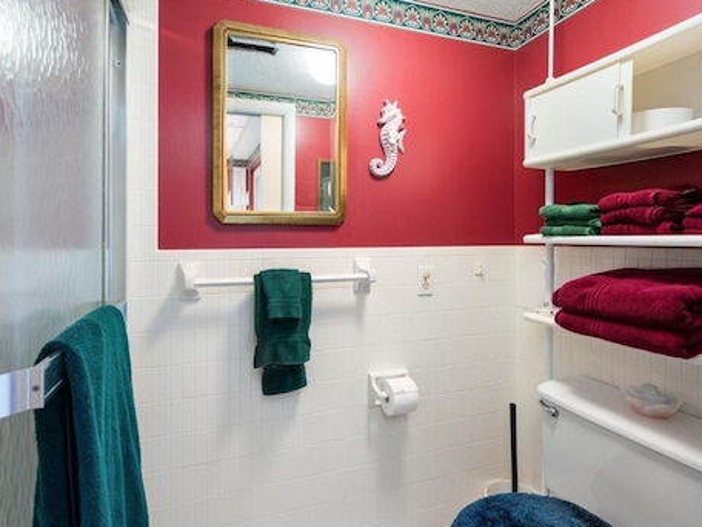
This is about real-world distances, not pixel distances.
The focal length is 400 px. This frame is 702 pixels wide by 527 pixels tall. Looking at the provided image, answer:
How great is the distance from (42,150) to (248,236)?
29.8 inches

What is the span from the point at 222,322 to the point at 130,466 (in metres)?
0.59

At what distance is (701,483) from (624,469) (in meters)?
0.18

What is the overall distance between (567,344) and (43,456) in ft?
5.32

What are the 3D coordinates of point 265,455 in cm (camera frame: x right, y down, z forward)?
(-31, 68, 142)

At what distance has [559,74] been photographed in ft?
5.23

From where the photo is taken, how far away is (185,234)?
1.31m

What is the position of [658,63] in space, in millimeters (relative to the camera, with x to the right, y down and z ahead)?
(875, -575, 1243)

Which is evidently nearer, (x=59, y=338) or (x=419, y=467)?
(x=59, y=338)

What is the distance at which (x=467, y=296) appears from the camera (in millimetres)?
1733

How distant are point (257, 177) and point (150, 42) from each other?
0.54m

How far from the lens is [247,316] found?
4.55 ft

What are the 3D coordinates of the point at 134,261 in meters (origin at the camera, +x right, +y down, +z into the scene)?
(-0.70, -0.01, 1.24)

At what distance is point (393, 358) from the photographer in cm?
160

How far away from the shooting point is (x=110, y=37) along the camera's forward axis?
1082 mm

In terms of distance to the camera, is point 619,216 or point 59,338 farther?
point 619,216

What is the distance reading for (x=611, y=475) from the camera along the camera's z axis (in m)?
1.20

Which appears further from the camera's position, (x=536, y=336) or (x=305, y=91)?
(x=536, y=336)

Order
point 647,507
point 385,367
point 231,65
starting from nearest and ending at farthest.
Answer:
point 647,507 < point 231,65 < point 385,367

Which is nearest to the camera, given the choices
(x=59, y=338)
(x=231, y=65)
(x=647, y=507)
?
(x=59, y=338)

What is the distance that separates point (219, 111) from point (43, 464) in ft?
3.59

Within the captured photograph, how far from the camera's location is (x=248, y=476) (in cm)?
140

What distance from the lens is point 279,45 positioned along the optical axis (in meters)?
1.38
